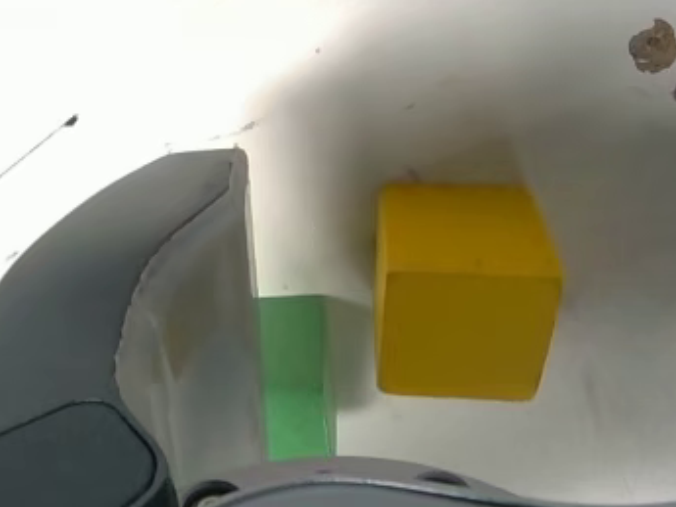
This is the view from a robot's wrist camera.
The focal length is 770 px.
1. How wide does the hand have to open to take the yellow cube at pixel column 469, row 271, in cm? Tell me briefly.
The breadth of the yellow cube at pixel column 469, row 271 is about 4.0 centimeters.
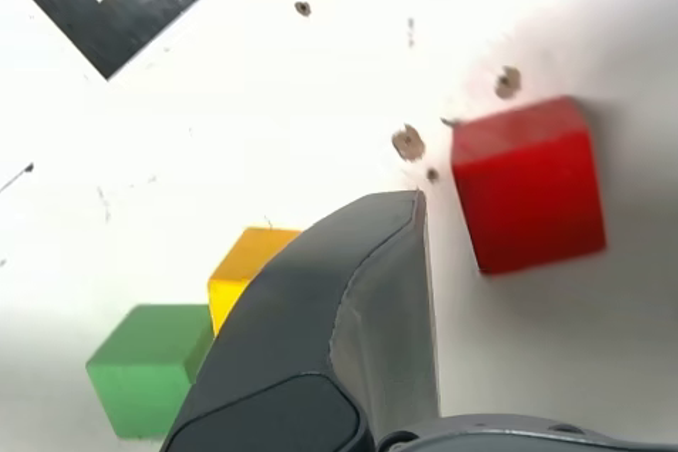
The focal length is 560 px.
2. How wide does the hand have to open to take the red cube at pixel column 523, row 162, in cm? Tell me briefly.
The breadth of the red cube at pixel column 523, row 162 is about 3.9 centimeters.
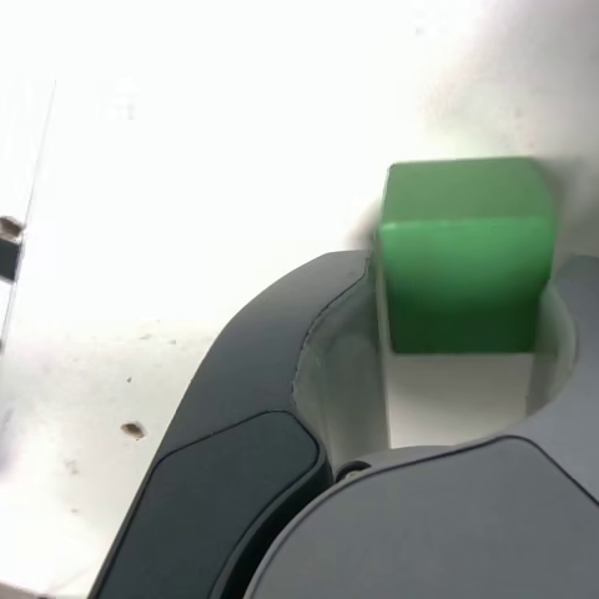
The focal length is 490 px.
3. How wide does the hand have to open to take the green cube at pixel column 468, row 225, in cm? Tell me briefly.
The breadth of the green cube at pixel column 468, row 225 is about 3.7 centimeters.
